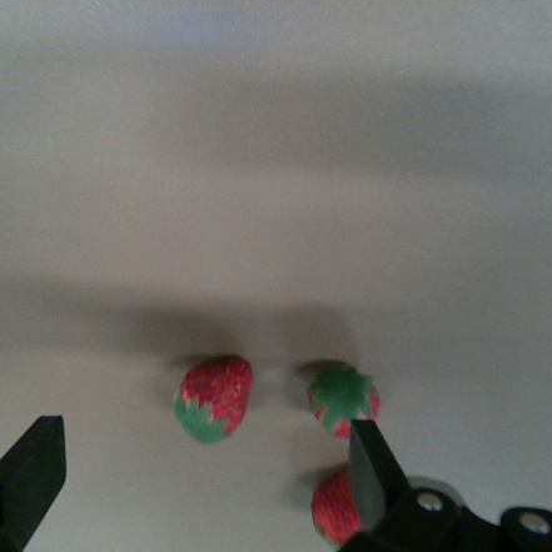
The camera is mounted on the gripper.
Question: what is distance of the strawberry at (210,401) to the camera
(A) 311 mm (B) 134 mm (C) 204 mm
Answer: (C)

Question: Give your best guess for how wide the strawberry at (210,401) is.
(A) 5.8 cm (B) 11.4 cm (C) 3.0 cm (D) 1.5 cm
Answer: (C)

